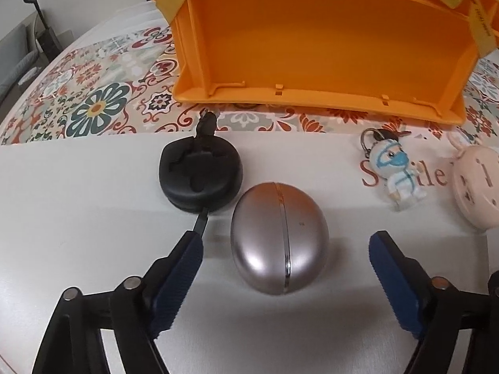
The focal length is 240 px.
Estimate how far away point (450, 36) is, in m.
0.14
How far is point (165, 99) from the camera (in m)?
0.22
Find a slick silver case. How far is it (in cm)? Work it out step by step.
Position in the image: (280, 241)
Edges: (230, 244), (328, 231)
Size in the image = sqrt((328 - 230)^2 + (244 - 231)^2) = 99 px
Physical size ≈ 5.1 cm
Distance = focal length * physical size / size in the image = 240 * 5.1 / 99 = 12.4 cm
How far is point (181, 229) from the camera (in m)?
0.14
